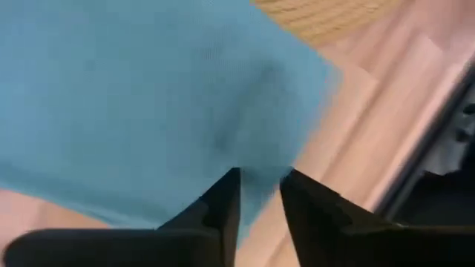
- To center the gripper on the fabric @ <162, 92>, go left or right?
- Going by the photo, left.
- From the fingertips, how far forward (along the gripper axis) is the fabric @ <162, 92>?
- 0.6 inches ahead.
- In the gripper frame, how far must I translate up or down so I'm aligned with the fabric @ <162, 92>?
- About 1.4 inches up.
